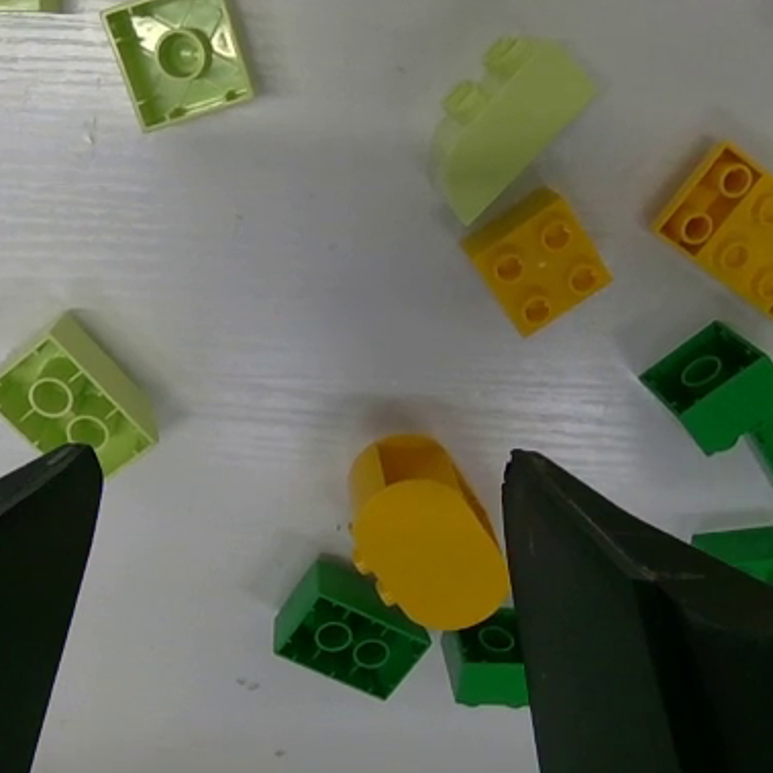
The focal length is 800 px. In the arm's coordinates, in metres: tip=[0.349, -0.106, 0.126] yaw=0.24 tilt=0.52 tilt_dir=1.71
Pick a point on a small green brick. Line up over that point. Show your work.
Small green brick: pixel (716, 380)
Going straight down, the gripper lands at: (282, 301)
Offset right in the image ≈ 0.133 m
Offset up in the image ≈ -0.019 m
Image right, in the arm's axes = (cos(yaw), sin(yaw)) = (cos(0.24), sin(0.24)) = (0.971, 0.238)
Image up, in the arm's axes = (-sin(yaw), cos(yaw)) = (-0.238, 0.971)
Move = offset right × image right + offset up × image up = 0.133 × (0.971, 0.238) + (-0.019) × (-0.238, 0.971) = (0.134, 0.013) m
New position = tip + move = (0.349, -0.106) + (0.134, 0.013) = (0.483, -0.093) m
Distance to move = √(0.134² + 0.013²) = 0.135 m
Lined up already (within 0.02 m)? 0.135 ≥ 0.02, so no
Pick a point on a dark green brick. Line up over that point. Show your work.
Dark green brick: pixel (486, 663)
Going straight down, the gripper lands at: (282, 301)
Offset right in the image ≈ 0.069 m
Offset up in the image ≈ -0.124 m
Image right, in the arm's axes = (cos(yaw), sin(yaw)) = (cos(0.24), sin(0.24)) = (0.971, 0.238)
Image up, in the arm's axes = (-sin(yaw), cos(yaw)) = (-0.238, 0.971)
Move = offset right × image right + offset up × image up = 0.069 × (0.971, 0.238) + (-0.124) × (-0.238, 0.971) = (0.097, -0.104) m
New position = tip + move = (0.349, -0.106) + (0.097, -0.104) = (0.446, -0.210) m
Distance to move = √(0.097² + (-0.104)²) = 0.142 m
Lined up already (within 0.02 m)? 0.142 ≥ 0.02, so no
